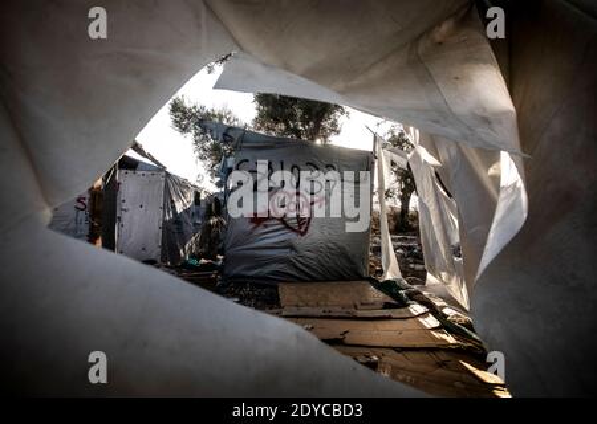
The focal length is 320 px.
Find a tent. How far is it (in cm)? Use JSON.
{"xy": [299, 225], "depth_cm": 472.1}
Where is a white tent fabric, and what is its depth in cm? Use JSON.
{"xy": [438, 227], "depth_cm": 360.9}
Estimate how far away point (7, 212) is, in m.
1.329
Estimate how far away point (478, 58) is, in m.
1.758
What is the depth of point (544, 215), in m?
1.594
